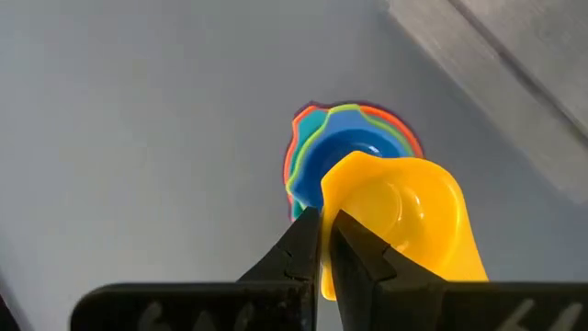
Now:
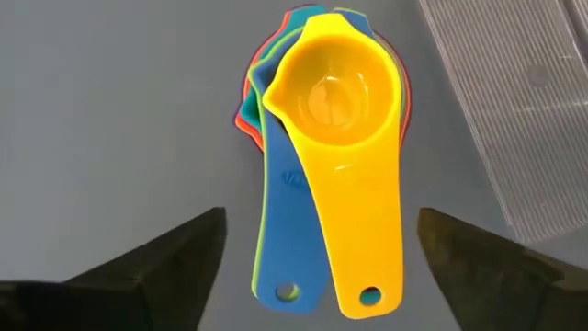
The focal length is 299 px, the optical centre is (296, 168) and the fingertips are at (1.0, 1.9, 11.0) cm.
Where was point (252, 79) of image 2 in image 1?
[291, 193]
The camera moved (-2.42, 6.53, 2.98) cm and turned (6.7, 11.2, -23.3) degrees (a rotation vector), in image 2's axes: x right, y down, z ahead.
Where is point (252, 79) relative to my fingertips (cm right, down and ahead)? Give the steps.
Match in image 1: (291, 193)
Lens distortion: small
Without the rotation = (291, 193) rotated by (-6.7, -11.2, 23.3) degrees = (215, 213)
Parallax in y = 213 - 79 = 134 px
Pixels from centre = 213 - 168 = 45 px
Depth = (focal length * move down - pixels from centre * move ahead) / parallax = (299 * 6.53 - 45 * 2.98) / 134 = (1952.47 - 134.1) / 134 = 1818.37 / 134 = 13.6 cm
Right of the camera = (x - centre x) * depth / focal length = (252 - 296) * 13.6 / 299 = -2.0 cm
Down from the camera = (y - centre y) * depth / focal length = (79 - 168) * 13.6 / 299 = -4.0 cm
Offset = (right, down, depth) - fingertips = (-2.0, -4.0, 13.6) - (1.0, 1.9, 11.0) = (-3.0, -5.9, 2.6) cm
Between the fingers? no
